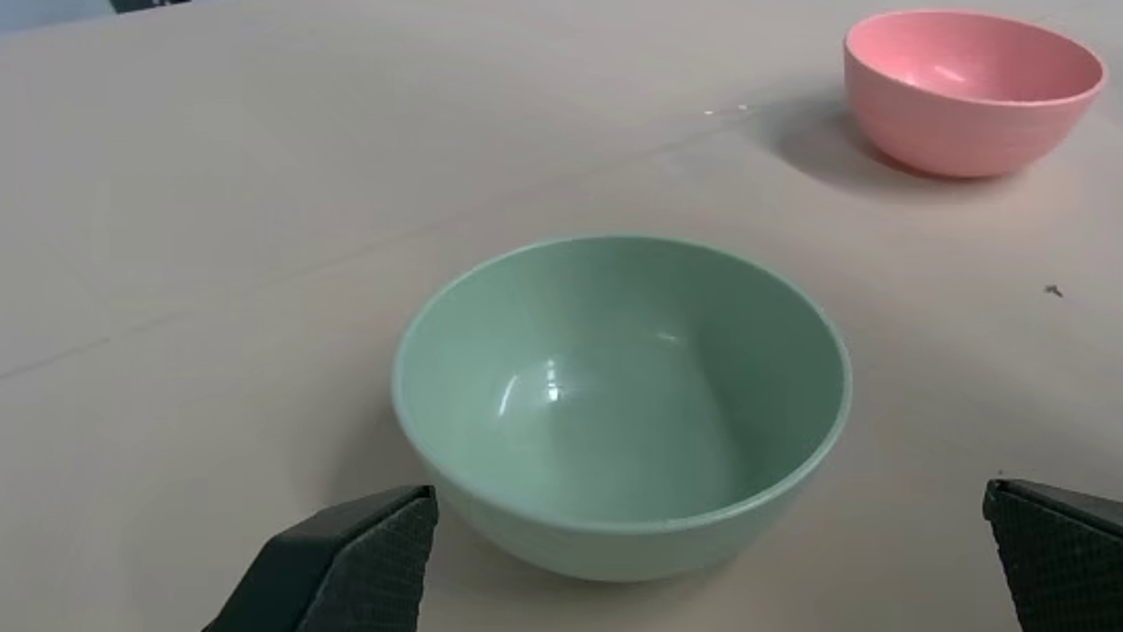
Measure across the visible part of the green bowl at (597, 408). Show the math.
True size ≈ 11.8 cm
Opposite edges: (395, 408), (849, 408)
Apparent size = 849 - 395 = 454 px
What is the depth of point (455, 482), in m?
0.197
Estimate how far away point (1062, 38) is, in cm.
41.1
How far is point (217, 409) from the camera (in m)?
0.291
